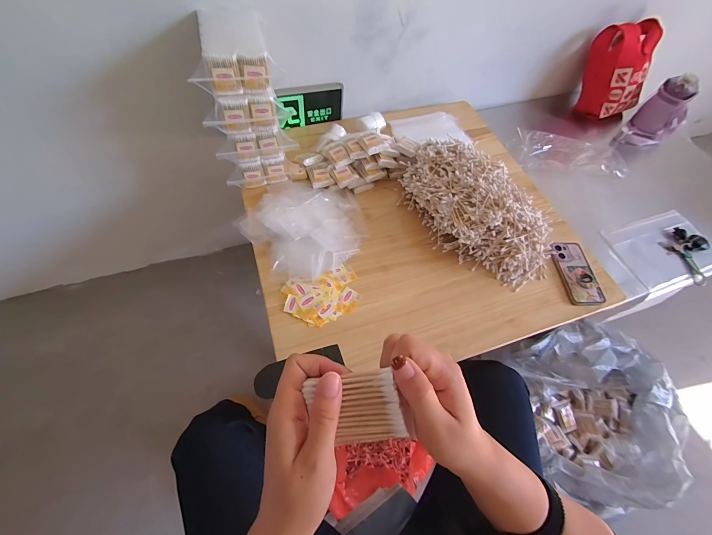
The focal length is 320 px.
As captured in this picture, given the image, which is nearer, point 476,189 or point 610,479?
point 476,189

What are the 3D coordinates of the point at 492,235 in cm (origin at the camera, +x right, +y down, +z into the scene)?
(28.9, -6.8, 67.2)

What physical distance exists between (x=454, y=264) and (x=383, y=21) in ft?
2.16

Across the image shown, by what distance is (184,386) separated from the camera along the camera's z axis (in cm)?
98.9

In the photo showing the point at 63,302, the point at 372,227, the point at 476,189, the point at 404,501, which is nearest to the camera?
the point at 404,501

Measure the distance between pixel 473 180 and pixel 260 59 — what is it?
48.7 centimetres

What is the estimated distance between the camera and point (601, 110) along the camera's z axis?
113.1 centimetres

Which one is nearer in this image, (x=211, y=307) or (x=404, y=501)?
(x=404, y=501)

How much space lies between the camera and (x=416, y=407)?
0.770 feet

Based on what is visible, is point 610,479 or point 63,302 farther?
point 63,302

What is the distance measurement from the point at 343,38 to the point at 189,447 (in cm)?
98.9

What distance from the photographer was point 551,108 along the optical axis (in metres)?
1.30

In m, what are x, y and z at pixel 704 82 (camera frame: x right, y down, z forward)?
(1.990, -1.055, 1.821)

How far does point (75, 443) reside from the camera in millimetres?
969

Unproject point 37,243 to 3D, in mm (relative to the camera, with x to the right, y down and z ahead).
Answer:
(-1050, -80, 1049)

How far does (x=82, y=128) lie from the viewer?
3.155ft

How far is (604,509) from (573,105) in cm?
133.6

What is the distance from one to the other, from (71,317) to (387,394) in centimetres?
128.8

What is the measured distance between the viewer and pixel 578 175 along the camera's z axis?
102.3 centimetres

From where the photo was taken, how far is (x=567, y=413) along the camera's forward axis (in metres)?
0.99

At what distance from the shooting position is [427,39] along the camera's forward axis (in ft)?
3.00

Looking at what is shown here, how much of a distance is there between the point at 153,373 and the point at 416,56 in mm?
1236

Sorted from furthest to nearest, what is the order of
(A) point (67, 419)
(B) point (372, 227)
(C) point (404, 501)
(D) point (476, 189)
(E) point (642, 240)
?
(A) point (67, 419) → (E) point (642, 240) → (B) point (372, 227) → (D) point (476, 189) → (C) point (404, 501)
